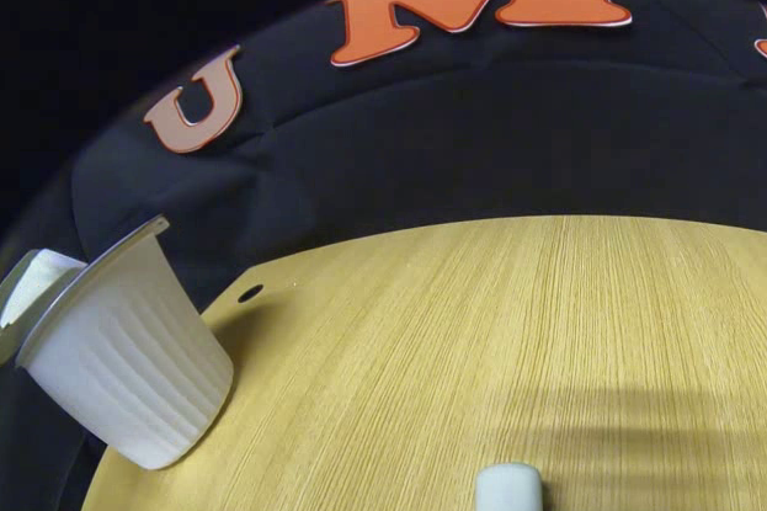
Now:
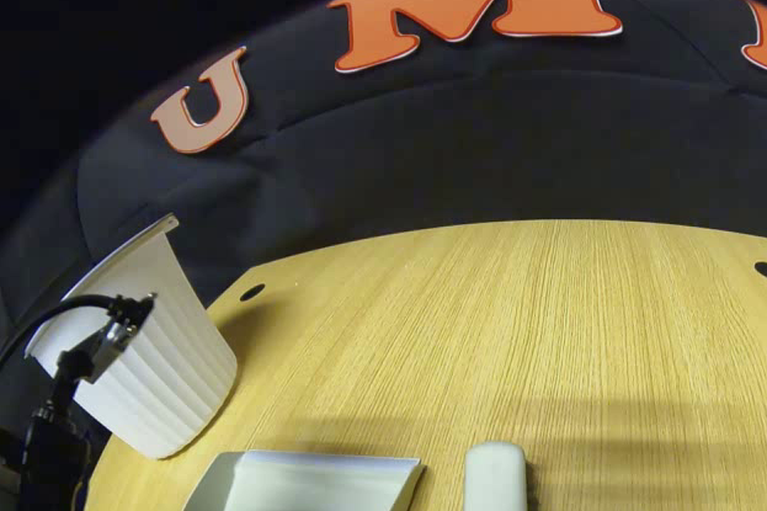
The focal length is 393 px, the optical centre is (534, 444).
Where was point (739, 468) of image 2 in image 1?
[764, 484]
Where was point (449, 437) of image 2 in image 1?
[457, 451]
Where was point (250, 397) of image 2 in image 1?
[247, 404]
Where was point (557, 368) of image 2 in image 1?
[571, 375]
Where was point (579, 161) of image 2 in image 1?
[588, 155]
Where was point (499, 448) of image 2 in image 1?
[511, 473]
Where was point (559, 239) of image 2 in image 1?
[569, 236]
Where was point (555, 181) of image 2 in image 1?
[564, 175]
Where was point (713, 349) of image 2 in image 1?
[734, 354]
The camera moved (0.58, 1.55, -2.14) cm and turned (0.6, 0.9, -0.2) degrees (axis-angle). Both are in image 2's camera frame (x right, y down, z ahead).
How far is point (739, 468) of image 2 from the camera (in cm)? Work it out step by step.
In image 1: (764, 484)
Lens distortion: too large to triangulate
Estimated depth: about 27.9 cm
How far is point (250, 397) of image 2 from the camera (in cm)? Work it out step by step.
In image 1: (247, 404)
Lens distortion: too large to triangulate
Estimated depth: about 36.4 cm
